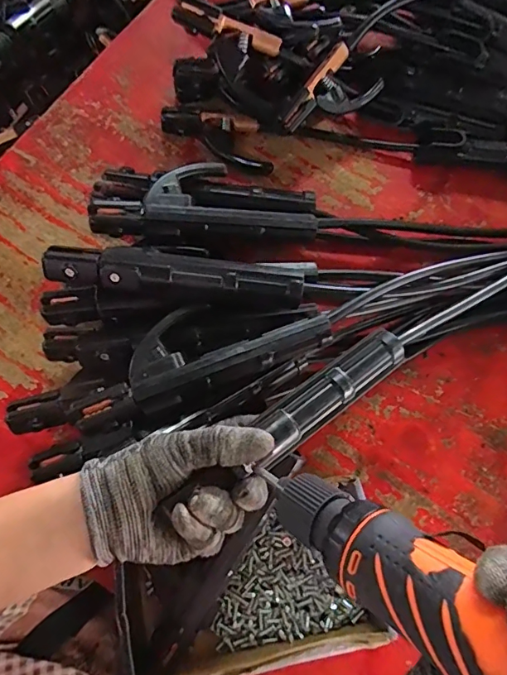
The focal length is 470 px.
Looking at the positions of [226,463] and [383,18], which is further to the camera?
[383,18]

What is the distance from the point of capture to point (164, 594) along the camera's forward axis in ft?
1.279

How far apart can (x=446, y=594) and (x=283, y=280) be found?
9.65 inches

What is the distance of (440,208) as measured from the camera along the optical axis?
0.514 metres

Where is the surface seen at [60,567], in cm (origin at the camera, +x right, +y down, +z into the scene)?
(-11.3, 13.4, 27.5)

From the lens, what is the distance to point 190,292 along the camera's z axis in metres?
0.369

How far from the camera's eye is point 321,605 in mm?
392

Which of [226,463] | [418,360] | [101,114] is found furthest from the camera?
[101,114]

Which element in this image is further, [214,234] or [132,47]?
[132,47]

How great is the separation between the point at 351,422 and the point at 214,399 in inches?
6.06

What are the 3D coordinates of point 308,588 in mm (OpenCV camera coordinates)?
(46, 211, 395)

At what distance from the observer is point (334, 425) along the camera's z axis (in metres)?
0.447

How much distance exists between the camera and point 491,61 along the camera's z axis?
19.00 inches

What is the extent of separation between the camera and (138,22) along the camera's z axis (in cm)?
55.0

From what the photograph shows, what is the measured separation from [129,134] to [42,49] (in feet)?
1.115

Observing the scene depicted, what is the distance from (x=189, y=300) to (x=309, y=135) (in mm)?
275

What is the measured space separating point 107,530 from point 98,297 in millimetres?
185

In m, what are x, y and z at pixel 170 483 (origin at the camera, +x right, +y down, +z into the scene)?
(-0.049, 0.086, 0.276)

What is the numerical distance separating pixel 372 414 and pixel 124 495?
26.2 cm

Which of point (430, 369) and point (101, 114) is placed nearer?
point (430, 369)

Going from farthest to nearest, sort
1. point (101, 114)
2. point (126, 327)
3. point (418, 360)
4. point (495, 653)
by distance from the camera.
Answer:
point (101, 114)
point (418, 360)
point (126, 327)
point (495, 653)

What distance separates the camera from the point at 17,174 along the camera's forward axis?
0.498 metres

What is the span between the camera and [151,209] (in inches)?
15.38
